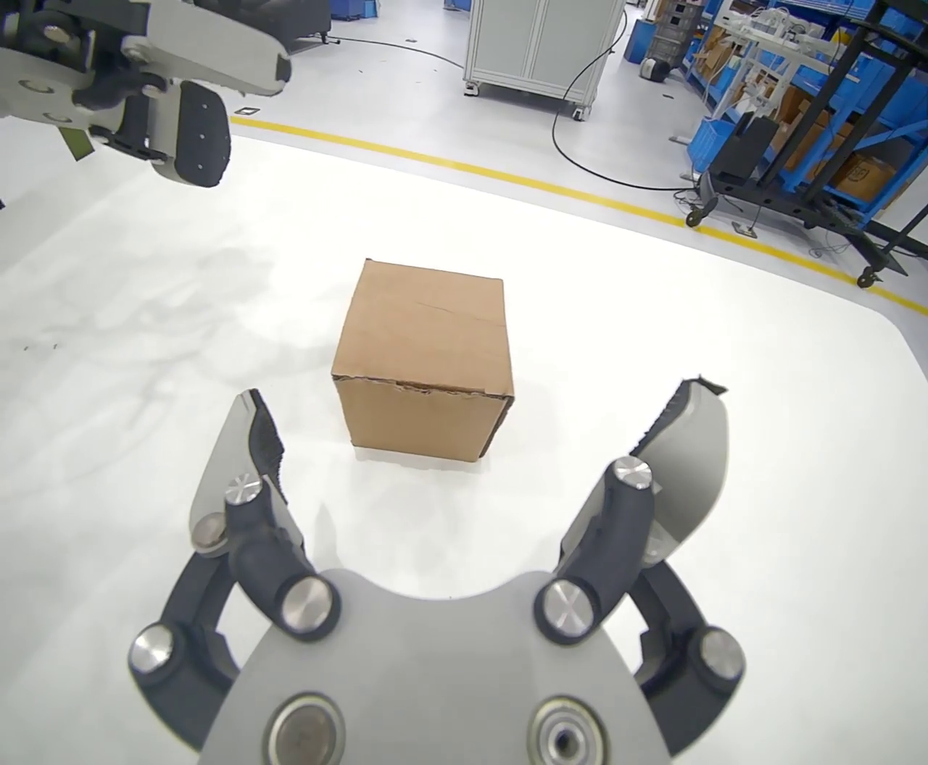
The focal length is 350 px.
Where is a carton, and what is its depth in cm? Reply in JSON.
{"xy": [424, 362], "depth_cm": 16.4}
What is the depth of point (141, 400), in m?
0.23
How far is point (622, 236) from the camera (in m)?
0.38
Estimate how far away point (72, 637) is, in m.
0.15
